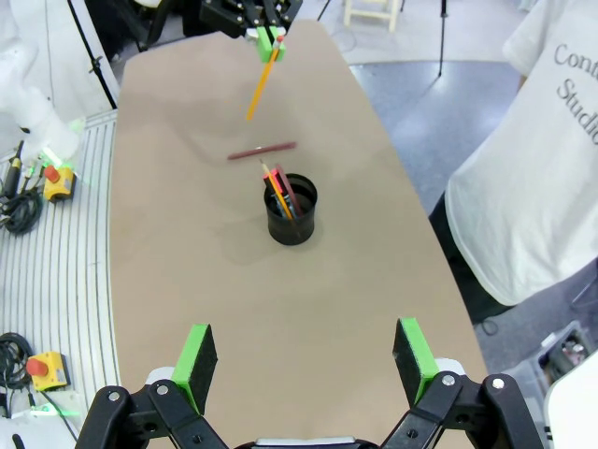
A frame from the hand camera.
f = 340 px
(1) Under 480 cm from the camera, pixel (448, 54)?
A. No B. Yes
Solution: B
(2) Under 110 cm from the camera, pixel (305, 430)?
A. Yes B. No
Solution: A
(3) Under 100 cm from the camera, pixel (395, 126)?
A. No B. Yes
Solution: A
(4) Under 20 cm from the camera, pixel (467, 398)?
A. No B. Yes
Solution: B
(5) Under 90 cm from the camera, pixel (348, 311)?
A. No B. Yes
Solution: B
